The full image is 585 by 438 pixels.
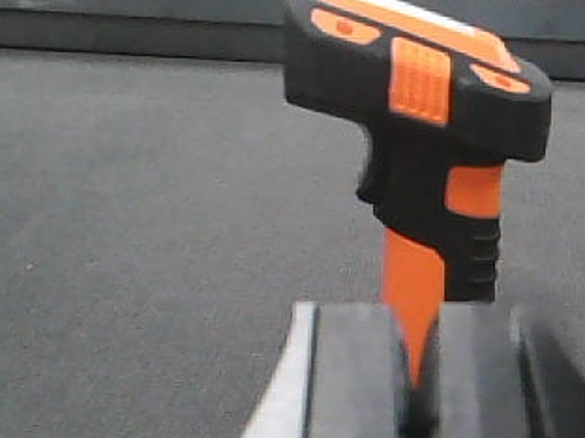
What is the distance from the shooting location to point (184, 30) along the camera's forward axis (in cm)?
96.6

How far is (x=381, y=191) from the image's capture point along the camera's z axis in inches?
13.78

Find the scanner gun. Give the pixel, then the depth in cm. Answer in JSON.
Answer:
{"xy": [424, 141], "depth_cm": 32.6}

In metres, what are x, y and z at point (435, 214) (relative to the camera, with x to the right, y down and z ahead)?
(0.053, -0.001, 0.345)

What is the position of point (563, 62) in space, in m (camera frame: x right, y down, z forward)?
(0.273, -0.157, 0.904)

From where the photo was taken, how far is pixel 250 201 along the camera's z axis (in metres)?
0.62

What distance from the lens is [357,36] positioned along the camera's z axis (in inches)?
12.00

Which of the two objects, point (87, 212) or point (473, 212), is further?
point (87, 212)

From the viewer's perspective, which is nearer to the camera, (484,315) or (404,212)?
(484,315)

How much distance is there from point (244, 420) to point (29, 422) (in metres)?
0.09

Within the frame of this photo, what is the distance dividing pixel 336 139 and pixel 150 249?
226 mm

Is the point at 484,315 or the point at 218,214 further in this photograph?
the point at 218,214

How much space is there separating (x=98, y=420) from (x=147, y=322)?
0.08 meters

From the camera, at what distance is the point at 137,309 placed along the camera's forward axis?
1.628ft

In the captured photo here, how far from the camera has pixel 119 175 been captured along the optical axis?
0.67 m

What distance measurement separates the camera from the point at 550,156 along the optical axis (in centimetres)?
70.1

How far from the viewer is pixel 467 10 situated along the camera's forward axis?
0.91m

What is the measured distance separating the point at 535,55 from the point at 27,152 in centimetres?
49.2
